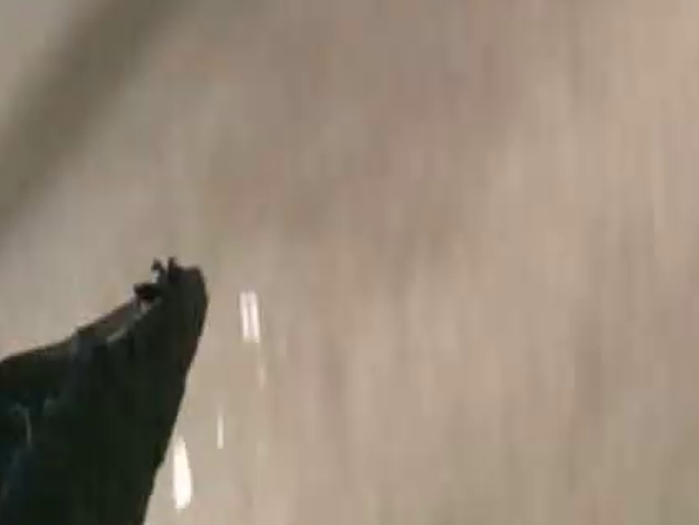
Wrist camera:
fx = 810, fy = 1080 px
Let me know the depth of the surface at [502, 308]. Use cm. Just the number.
34.4
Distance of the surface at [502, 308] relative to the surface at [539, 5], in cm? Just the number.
12.3
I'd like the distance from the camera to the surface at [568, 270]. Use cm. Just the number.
33.6
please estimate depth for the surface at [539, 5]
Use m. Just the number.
0.391
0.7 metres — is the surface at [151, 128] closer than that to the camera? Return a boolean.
true
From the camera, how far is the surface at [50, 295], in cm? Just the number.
45.8
